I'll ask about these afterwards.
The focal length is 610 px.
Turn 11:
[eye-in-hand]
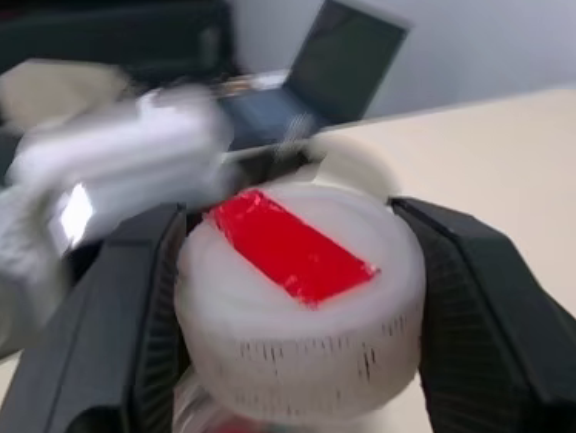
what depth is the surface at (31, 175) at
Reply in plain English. The surface at (31, 175) is at a depth of 123 mm.
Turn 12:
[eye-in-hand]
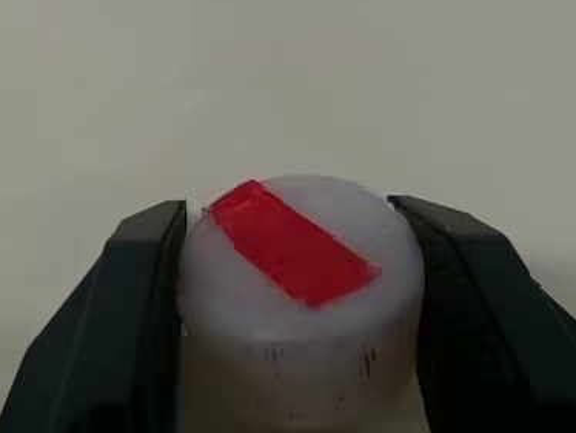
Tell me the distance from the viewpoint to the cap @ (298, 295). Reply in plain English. The cap @ (298, 295) sits 77 mm from the camera.
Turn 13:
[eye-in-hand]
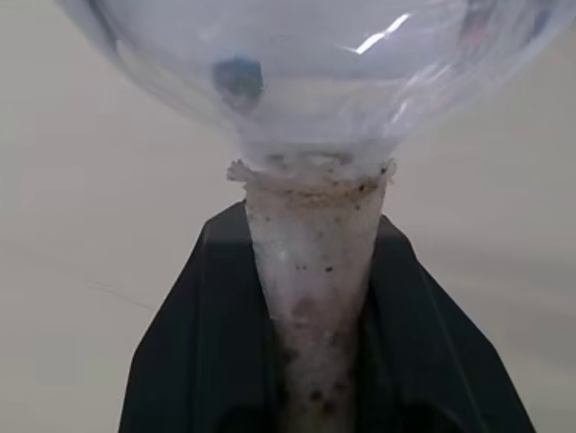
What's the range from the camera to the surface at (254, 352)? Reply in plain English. The camera is separated from the surface at (254, 352) by 62 mm.
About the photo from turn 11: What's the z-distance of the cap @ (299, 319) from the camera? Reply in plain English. The depth of the cap @ (299, 319) is 80 mm.
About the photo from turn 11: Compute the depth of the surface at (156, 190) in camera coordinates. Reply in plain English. Along the camera's viewing axis, the surface at (156, 190) is 125 mm out.
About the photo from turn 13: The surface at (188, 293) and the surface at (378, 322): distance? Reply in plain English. The surface at (378, 322) lies at a distance from the surface at (188, 293) of about 21 mm.
